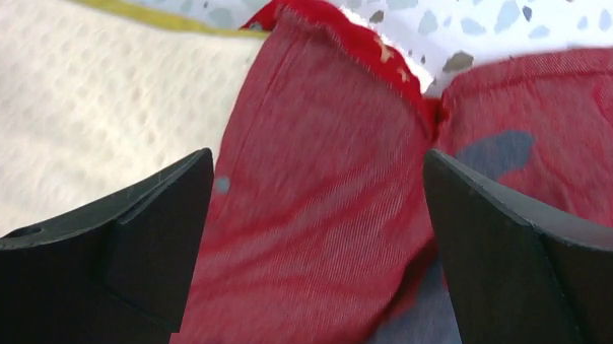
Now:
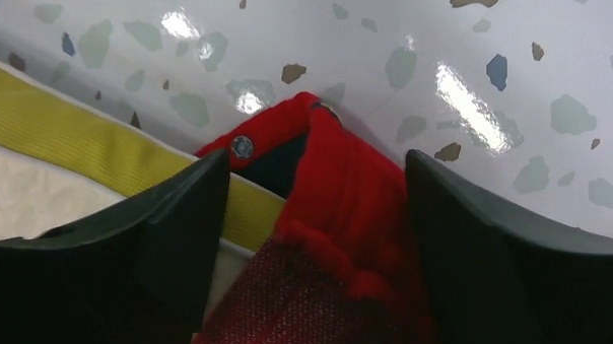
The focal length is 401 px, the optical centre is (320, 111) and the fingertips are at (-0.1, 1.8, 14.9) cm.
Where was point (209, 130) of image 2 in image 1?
[234, 28]
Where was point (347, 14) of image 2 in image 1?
out of view
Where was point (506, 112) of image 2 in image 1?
out of view
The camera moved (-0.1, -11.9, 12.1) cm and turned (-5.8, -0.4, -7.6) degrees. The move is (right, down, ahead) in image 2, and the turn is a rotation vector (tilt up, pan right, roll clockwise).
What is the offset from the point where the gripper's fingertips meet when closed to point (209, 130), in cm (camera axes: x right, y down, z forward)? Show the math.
In image 1: (234, 28)
Lens distortion: small
Corrected for the turn = (234, 28) rotated by (5.8, 0.4, 7.6) degrees = (249, -26)
Shift in y = -26 − 130 = -156 px
Pixels from centre = -26 − 111 = -137 px
Depth = (focal length × move down − pixels from centre × move ahead) ÷ shift = (401 × (-11.9) − (-137) × 12.1) ÷ (-156) = (-4771.9 − (-1657.7)) ÷ (-156) = -3114.2 ÷ (-156) = 20.0 cm
Right of the camera = (x − centre x) × depth ÷ focal length = (209 − 320) × 20.0 ÷ 401 = -5.5 cm
Down from the camera = (y − centre y) × depth ÷ focal length = (130 − 111) × 20.0 ÷ 401 = 0.9 cm
Offset = (right, down, depth) − fingertips = (-5.5, 0.9, 20.0) − (-0.1, 1.8, 14.9) = (-5.4, -0.9, 5.1) cm
Between the fingers? no
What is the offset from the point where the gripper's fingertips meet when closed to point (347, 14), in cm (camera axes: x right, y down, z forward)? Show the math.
In image 1: out of view, so can't triangulate
Estimated depth ≈ 17.8 cm
Right of the camera = (x − centre x) × depth ÷ focal length = (347 − 320) × 17.8 ÷ 401 = 1.2 cm
Down from the camera = (y − centre y) × depth ÷ focal length = (14 − 111) × 17.8 ÷ 401 = -4.3 cm
Offset = (right, down, depth) − fingertips = (1.2, -4.3, 17.8) − (-0.1, 1.8, 14.9) = (1.3, -6.1, 2.9) cm
Between the fingers? no
